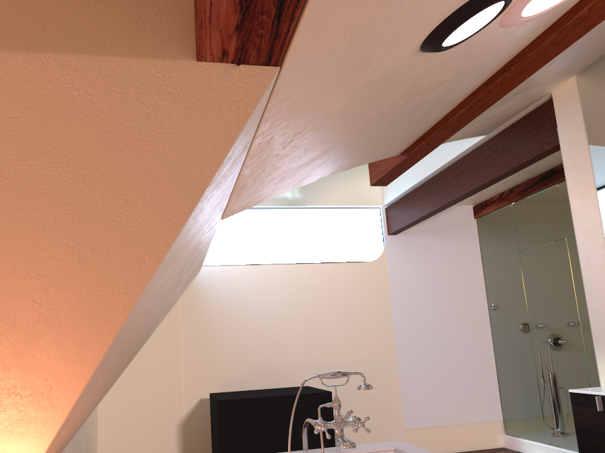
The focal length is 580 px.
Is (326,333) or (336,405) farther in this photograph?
(326,333)

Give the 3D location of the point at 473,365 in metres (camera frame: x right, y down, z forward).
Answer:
(1.75, 1.43, 5.87)

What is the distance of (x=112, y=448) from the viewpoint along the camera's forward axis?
16.3 ft

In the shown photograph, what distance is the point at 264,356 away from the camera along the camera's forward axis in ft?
17.8

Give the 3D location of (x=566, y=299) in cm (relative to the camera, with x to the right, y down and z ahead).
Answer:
(222, 62, 487)

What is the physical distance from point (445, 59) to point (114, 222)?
100 cm

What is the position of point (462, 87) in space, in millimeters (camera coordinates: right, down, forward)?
(578, -501, 2118)

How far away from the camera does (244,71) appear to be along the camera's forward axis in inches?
35.3

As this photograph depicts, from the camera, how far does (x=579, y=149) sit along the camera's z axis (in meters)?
3.23

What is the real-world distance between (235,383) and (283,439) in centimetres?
119

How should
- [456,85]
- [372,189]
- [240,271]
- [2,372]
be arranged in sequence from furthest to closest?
[372,189]
[240,271]
[456,85]
[2,372]

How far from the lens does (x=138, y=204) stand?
3.47 feet

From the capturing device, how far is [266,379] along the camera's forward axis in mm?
5386

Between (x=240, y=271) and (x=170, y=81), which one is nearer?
(x=170, y=81)

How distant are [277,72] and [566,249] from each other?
4576 millimetres

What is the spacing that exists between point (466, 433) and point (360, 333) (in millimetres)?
1470

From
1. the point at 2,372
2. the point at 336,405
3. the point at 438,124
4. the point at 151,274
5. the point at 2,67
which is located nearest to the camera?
the point at 2,67

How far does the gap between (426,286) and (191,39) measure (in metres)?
5.35

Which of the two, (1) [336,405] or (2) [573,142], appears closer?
(1) [336,405]

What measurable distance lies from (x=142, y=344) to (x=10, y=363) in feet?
4.50

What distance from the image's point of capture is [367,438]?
5.49m

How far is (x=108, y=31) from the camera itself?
85 centimetres

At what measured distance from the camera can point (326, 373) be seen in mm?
2447
